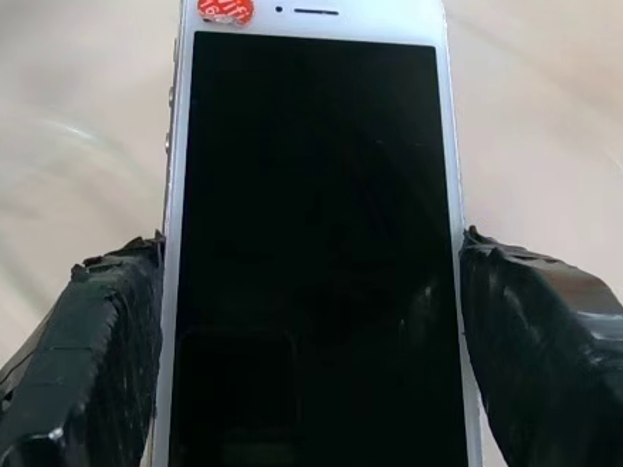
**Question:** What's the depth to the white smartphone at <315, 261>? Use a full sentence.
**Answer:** From where the picture was taken, the white smartphone at <315, 261> is about 0.097m away.

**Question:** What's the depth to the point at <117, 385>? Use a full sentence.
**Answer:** From where the picture was taken, the point at <117, 385> is about 0.066m away.

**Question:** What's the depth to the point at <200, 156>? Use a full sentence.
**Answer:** From where the picture was taken, the point at <200, 156> is about 0.102m away.

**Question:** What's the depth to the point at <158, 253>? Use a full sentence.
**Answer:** From where the picture was taken, the point at <158, 253> is about 0.093m away.

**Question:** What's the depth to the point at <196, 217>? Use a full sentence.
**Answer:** From where the picture was taken, the point at <196, 217> is about 0.098m away.

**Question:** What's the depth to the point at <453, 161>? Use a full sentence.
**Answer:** From where the picture was taken, the point at <453, 161> is about 0.109m away.

